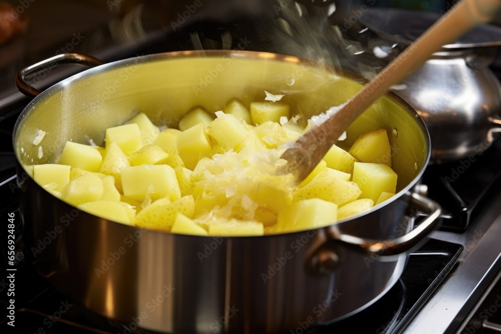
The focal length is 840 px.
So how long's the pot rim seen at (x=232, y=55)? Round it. Estimated 28 cm.
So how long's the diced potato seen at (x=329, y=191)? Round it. Estimated 4 cm.
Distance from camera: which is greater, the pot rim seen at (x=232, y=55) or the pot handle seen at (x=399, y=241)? the pot rim
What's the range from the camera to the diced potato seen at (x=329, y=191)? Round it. The depth is 53 cm.
